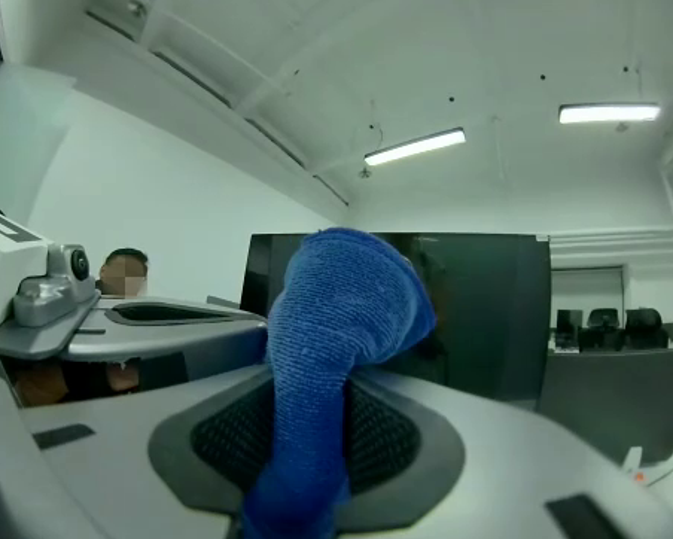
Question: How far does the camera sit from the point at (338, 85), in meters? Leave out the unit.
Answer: 2.11

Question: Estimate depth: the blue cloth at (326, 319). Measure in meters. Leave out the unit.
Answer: 0.09

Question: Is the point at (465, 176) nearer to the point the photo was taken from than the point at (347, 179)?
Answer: Yes

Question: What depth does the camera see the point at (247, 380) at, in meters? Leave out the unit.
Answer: 0.08

